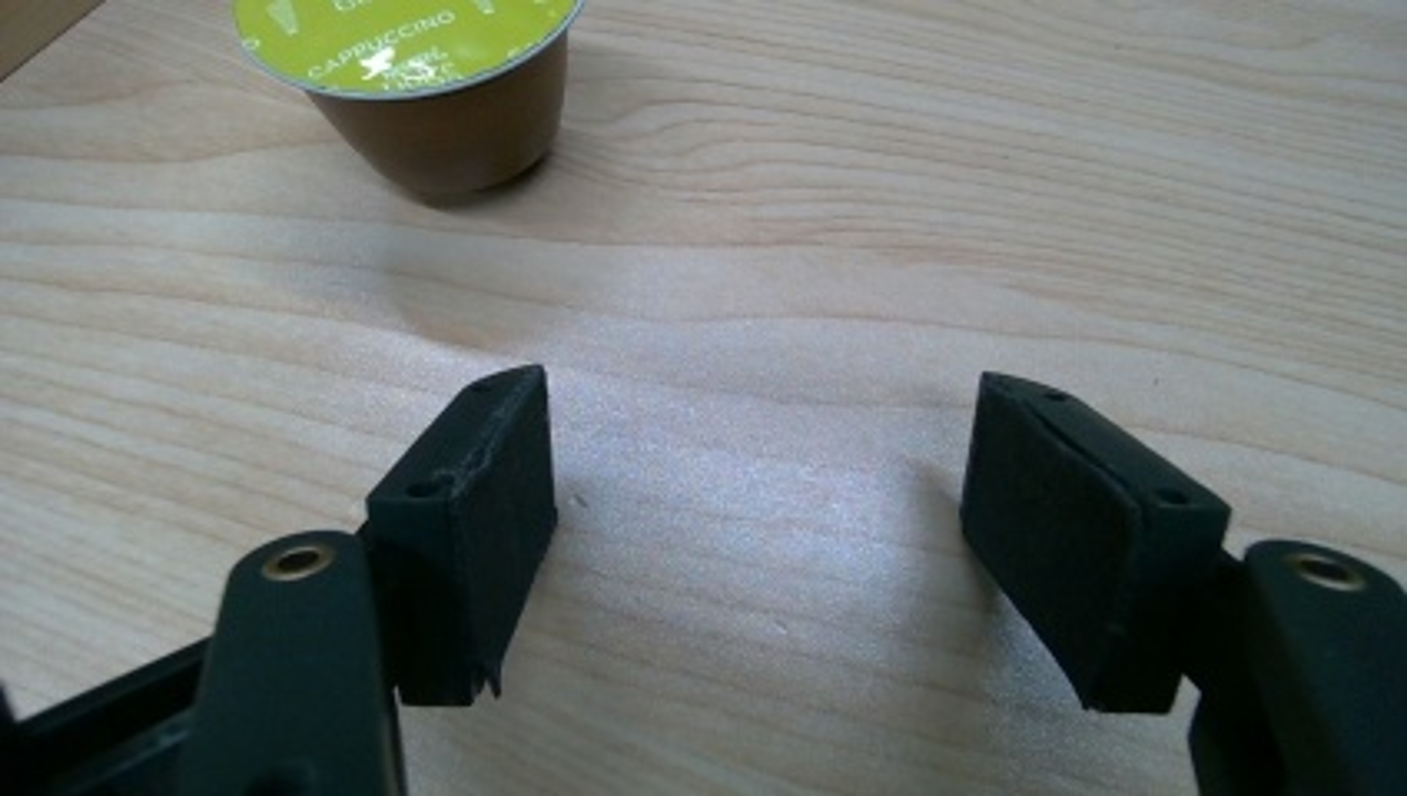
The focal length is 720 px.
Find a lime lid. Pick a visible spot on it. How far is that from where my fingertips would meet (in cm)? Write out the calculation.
Where the fingertips would meet: at (759, 439), depth ≈ 11.2 cm
Lime lid: at (350, 48), depth ≈ 10.2 cm
Ahead = object depth - fingertip depth = 10.2 - 11.2 = -1.0 cm
Right of the fingertips ≈ -5.9 cm
Down from the fingertips ≈ -5.6 cm
Total distance = √(ahead² + right² + down²) = √((-1.0)² + (-5.9)² + (-5.6)²) = 8.2 cm
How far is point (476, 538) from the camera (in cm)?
6.4
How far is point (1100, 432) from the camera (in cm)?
7.5
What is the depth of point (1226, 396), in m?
0.12
